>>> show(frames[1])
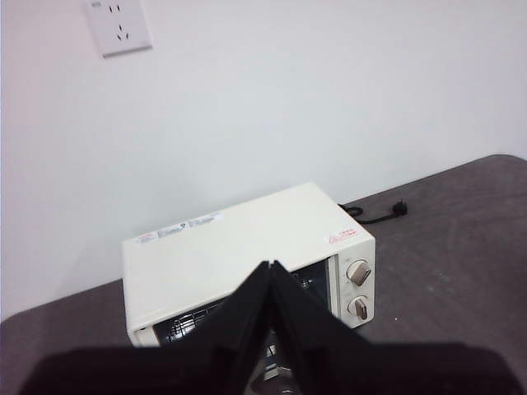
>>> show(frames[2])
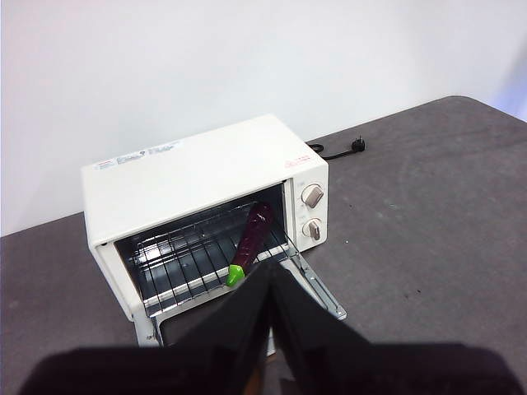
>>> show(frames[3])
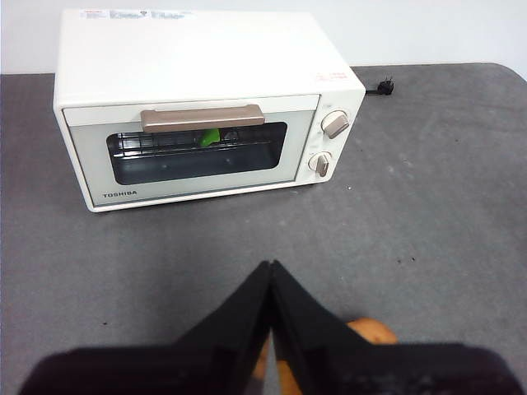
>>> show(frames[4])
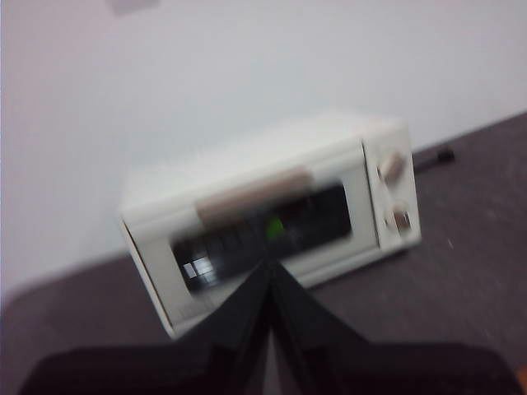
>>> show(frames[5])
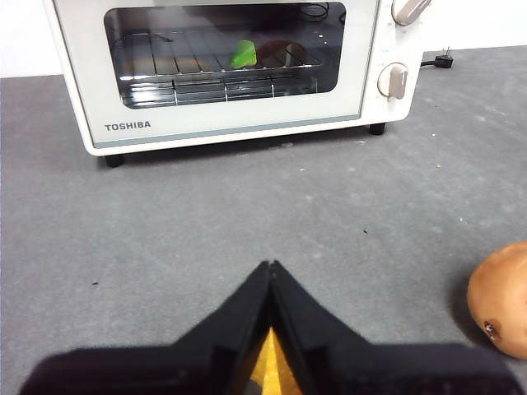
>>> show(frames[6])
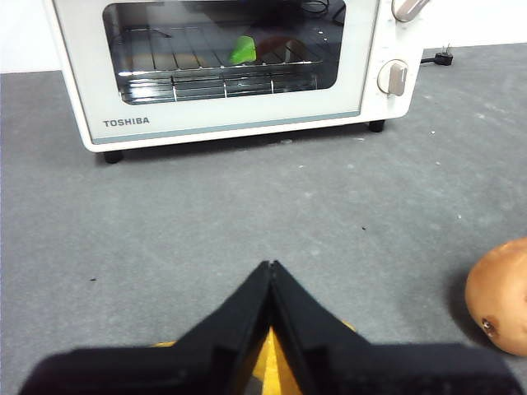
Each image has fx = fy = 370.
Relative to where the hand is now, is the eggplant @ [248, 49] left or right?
Relative to the gripper, the eggplant @ [248, 49] is on the left.

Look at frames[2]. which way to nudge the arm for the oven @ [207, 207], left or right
With respect to the fingers, the oven @ [207, 207] is located on the left.

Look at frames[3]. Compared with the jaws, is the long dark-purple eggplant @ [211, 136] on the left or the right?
In the photo, the long dark-purple eggplant @ [211, 136] is found to the left of the gripper.

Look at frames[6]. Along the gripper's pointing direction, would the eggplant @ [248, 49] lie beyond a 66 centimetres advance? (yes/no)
No

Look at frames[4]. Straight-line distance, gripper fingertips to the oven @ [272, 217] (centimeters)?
The distance from the fingertips to the oven @ [272, 217] is 33.7 centimetres.

